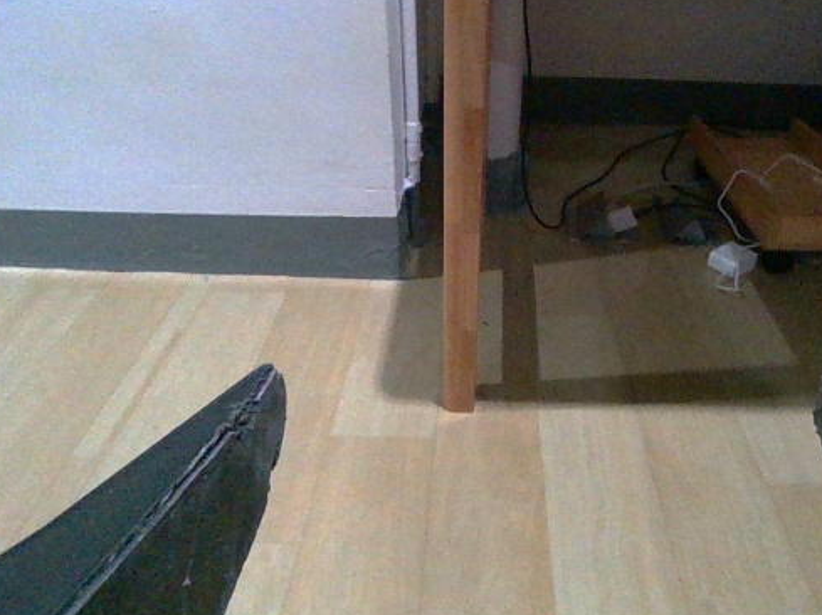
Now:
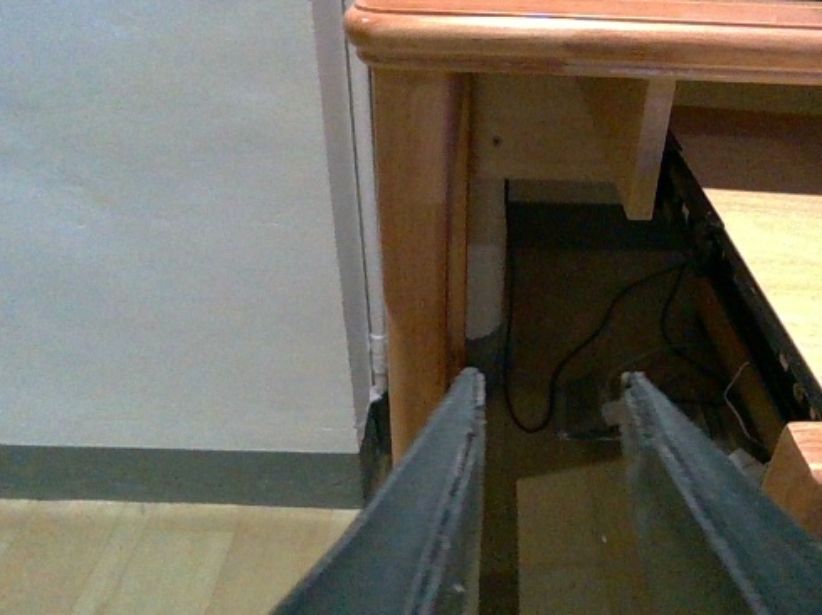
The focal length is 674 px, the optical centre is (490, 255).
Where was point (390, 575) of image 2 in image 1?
on the gripper
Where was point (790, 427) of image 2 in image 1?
moved
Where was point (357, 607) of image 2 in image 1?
on the gripper
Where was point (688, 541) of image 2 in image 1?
on the gripper
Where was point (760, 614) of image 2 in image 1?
on the gripper
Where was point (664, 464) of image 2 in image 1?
on the gripper
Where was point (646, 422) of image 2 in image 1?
on the gripper
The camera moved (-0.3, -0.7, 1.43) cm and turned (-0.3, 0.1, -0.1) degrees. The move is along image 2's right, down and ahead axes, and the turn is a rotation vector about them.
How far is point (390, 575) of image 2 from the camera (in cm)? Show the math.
In image 1: it moves with the camera, so can't triangulate
Depth ≈ 6.3 cm
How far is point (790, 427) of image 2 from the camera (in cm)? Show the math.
In image 1: it moved, so can't triangulate
Depth ≈ 16.7 cm
